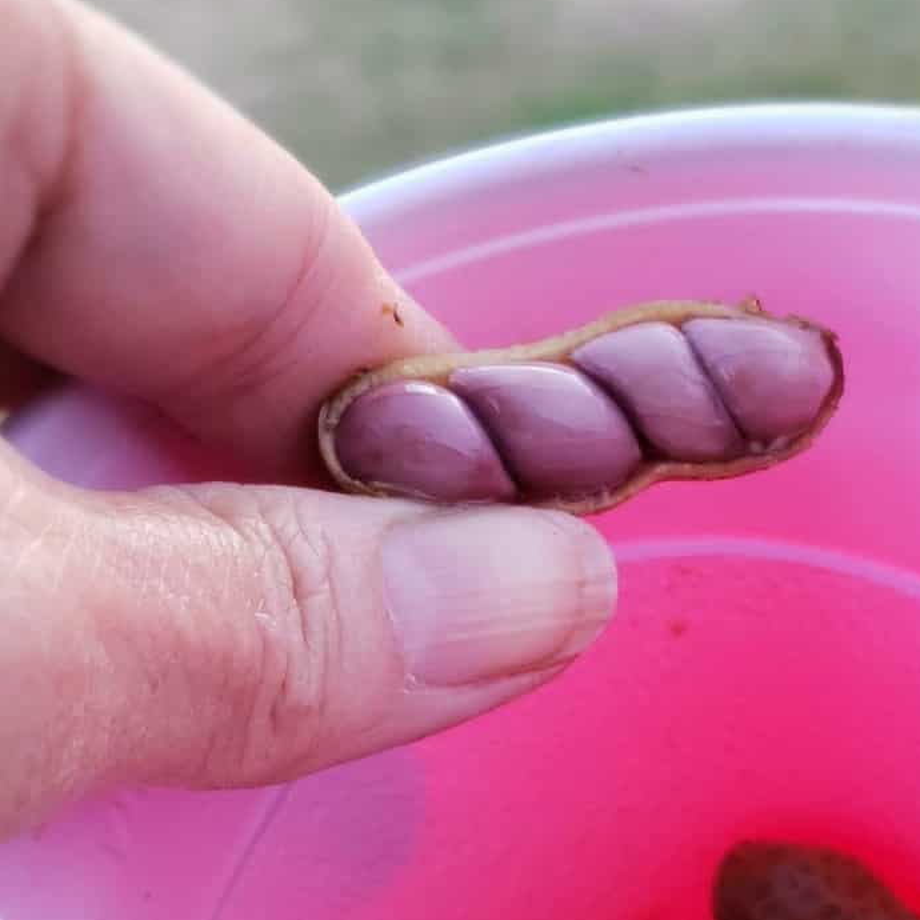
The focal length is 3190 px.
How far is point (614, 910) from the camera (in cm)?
30.8
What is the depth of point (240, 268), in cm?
25.2
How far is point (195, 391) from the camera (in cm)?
25.6
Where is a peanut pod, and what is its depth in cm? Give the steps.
Position in the image: (588, 412)
Endpoints: (319, 450), (840, 374)
Size in pixels = √((840 - 319)² + (450 - 374)²) = 527 px
Real size ≈ 4.1 cm
Distance = focal length × real size / size in pixels = 3190 × 4.1 / 527 = 24.8 cm
